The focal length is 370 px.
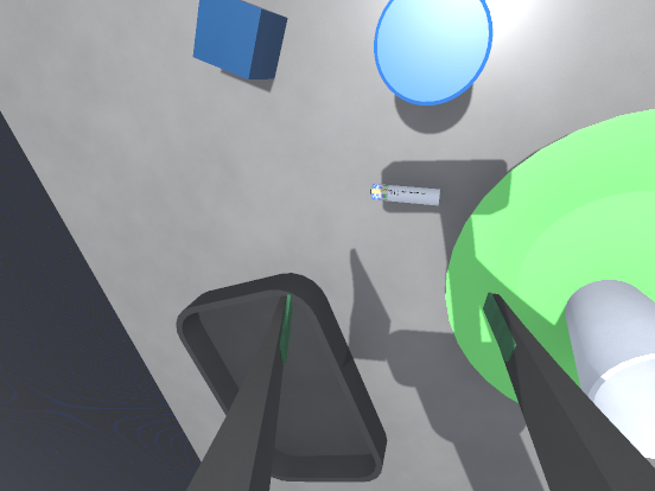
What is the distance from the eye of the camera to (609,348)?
0.566 feet

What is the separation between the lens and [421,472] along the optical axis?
0.351 m

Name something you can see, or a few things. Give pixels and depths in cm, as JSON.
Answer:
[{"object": "tray", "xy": [309, 377], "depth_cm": 33.9}, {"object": "cylinder", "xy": [433, 39], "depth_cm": 12.8}, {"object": "block", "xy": [237, 36], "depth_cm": 20.3}, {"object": "cup", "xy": [650, 390], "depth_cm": 19.8}, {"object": "plate", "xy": [598, 228], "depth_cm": 21.3}, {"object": "battery", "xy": [405, 193], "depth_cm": 23.5}]

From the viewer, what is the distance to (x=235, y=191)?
285 mm

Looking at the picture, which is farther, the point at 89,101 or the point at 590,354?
the point at 89,101

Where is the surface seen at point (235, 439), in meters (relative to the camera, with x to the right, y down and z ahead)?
(-0.021, 0.044, 0.086)

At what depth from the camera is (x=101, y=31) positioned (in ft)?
0.867

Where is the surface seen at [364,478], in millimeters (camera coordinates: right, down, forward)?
(35, 213, 338)

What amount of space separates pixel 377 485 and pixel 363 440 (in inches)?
2.67

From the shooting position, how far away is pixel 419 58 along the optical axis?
0.132 meters

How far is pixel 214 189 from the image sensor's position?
0.290 m

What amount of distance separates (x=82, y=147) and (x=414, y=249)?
279mm

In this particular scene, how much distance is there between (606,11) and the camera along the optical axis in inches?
6.93

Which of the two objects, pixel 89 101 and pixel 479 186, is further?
pixel 89 101

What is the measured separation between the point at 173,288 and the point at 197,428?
188mm

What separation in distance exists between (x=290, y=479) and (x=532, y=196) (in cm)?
34.6

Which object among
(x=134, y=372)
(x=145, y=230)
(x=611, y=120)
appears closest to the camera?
(x=611, y=120)

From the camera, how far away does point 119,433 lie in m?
2.276
